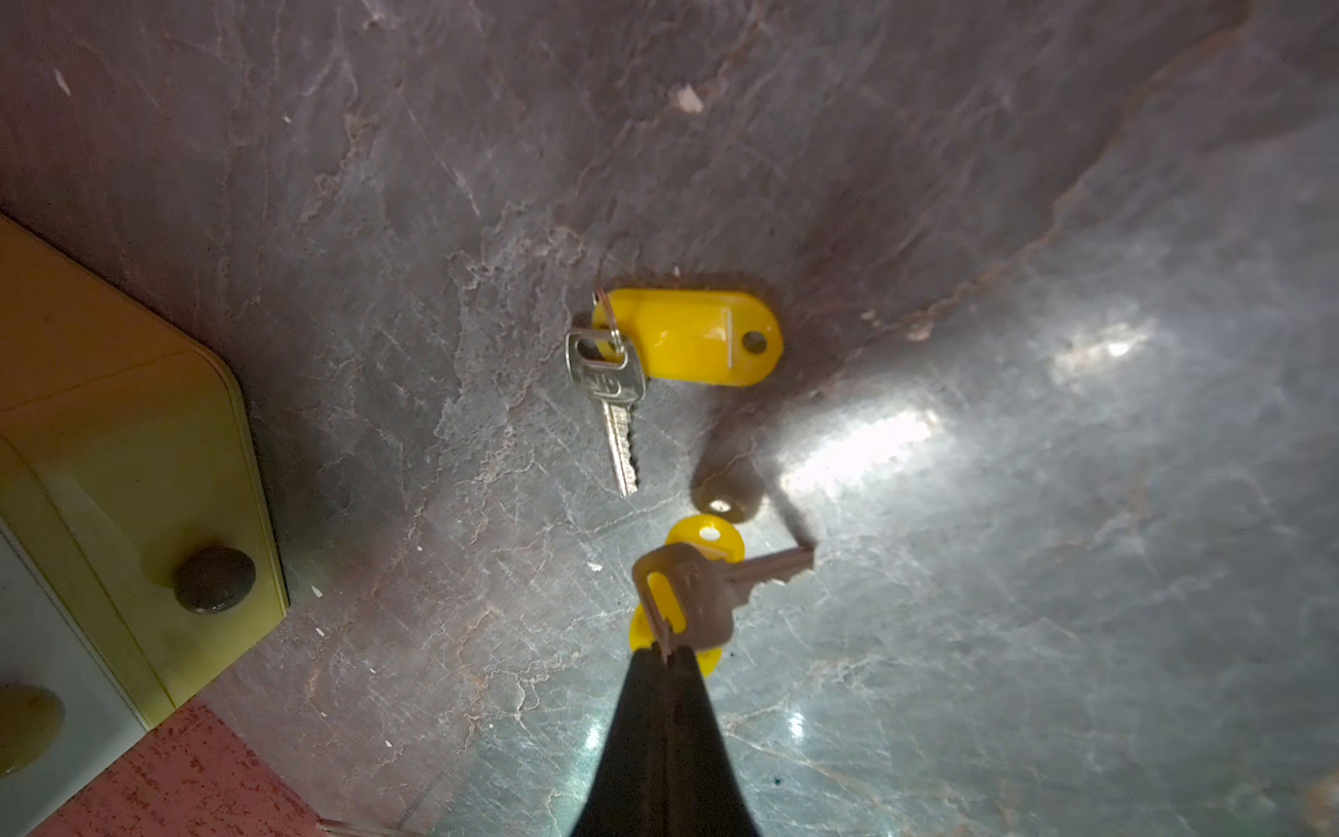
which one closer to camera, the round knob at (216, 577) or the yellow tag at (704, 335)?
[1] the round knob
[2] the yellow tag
2
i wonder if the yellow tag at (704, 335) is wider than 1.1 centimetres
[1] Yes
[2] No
1
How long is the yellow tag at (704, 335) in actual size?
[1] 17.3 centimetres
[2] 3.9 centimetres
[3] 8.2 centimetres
2
